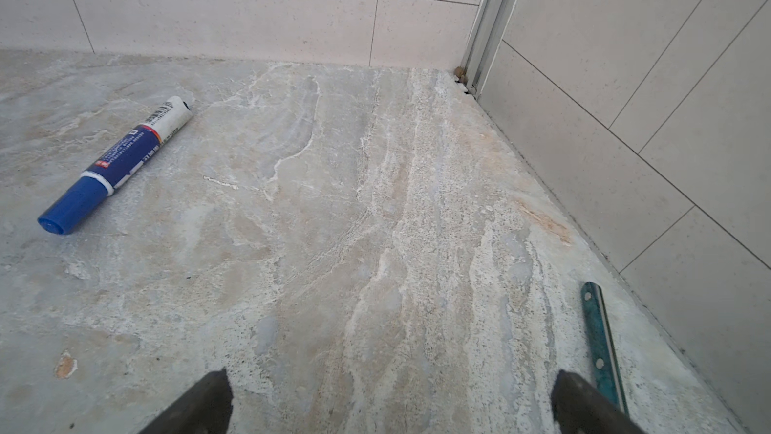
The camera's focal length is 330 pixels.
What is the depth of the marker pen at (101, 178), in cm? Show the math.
Actual size ≈ 12.7 cm
Edge pixels: (47, 231), (183, 101)
Size in pixels = √((183 − 47)² + (231 − 101)²) = 188 px
Distance = focal length × actual size ÷ size in pixels = 330 × 12.7 ÷ 188 = 22.3 cm
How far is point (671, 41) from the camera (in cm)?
26.1
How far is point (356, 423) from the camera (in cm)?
16.1
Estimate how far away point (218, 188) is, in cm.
24.2
